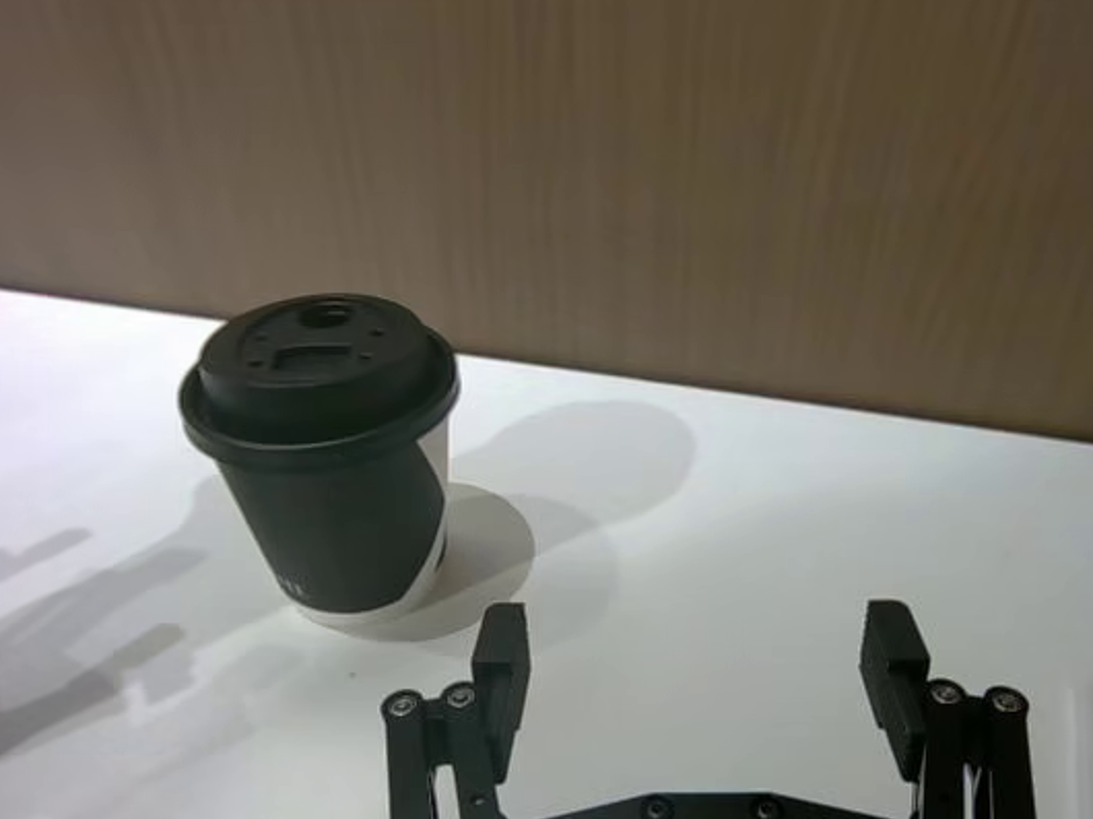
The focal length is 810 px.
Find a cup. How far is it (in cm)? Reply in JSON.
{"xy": [318, 401], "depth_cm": 25.1}
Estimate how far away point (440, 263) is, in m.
0.452
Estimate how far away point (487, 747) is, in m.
0.145
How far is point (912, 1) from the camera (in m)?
0.325
